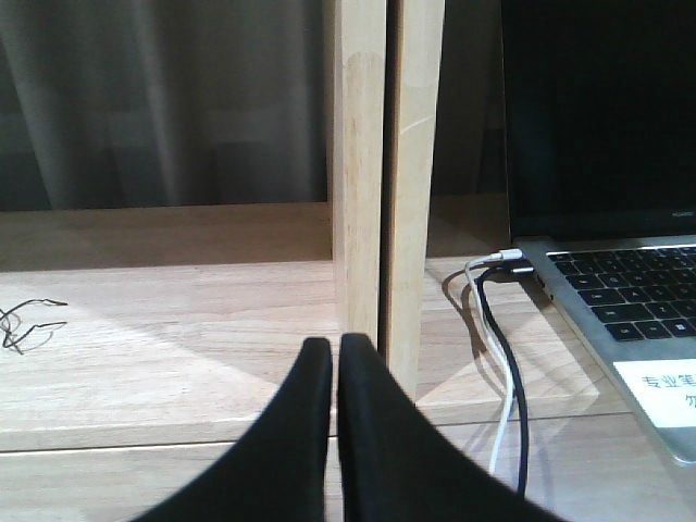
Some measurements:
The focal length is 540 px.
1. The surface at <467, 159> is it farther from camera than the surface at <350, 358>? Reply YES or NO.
YES
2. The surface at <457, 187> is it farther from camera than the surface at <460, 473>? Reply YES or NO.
YES
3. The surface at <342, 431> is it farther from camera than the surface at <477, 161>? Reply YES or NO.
NO
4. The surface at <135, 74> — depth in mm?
588
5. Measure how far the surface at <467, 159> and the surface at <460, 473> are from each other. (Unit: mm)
593
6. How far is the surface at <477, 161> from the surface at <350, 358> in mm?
566
